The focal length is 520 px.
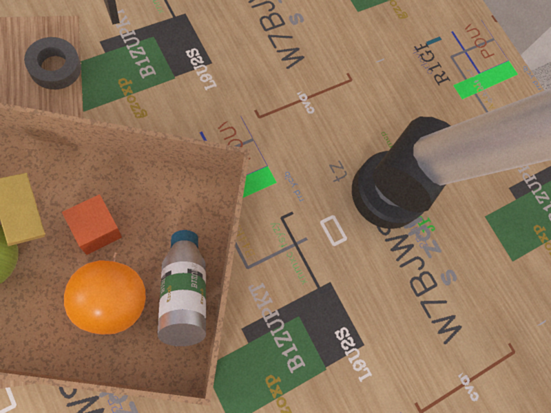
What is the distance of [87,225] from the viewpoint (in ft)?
1.768

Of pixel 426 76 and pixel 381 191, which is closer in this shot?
pixel 381 191

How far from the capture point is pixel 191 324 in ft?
1.603

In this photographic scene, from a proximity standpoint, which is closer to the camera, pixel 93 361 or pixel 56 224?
pixel 93 361

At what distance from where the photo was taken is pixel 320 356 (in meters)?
0.582

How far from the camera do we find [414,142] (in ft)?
1.754

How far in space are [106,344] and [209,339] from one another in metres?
0.107

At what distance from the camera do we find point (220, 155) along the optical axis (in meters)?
0.573

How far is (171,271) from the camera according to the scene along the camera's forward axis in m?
0.526

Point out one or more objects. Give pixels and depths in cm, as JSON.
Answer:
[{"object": "block", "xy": [91, 224], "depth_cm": 54.0}, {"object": "bottle", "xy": [182, 292], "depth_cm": 50.7}]

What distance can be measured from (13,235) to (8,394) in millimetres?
163

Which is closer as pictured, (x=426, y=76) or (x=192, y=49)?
(x=192, y=49)

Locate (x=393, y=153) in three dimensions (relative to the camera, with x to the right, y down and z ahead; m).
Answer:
(0.122, -0.055, 0.540)

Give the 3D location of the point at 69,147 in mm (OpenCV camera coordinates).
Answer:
(-238, -68, 603)

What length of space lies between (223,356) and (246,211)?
166 millimetres

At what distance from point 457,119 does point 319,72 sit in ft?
0.646

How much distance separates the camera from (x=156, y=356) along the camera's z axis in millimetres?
552

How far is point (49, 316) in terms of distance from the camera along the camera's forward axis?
1.792 ft
